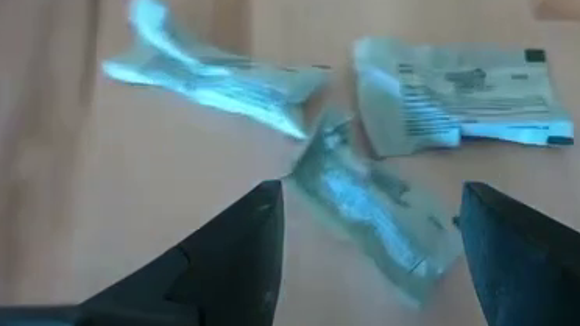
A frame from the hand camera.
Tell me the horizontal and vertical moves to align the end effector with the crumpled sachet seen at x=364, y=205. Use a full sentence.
You point straight at the crumpled sachet seen at x=364, y=205 after moving 0.1 inches left and 0.3 inches down.

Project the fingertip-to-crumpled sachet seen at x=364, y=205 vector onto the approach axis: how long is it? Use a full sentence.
Measured along the approach axis, the fingertips are short of the crumpled sachet seen at x=364, y=205 by 0.5 inches.

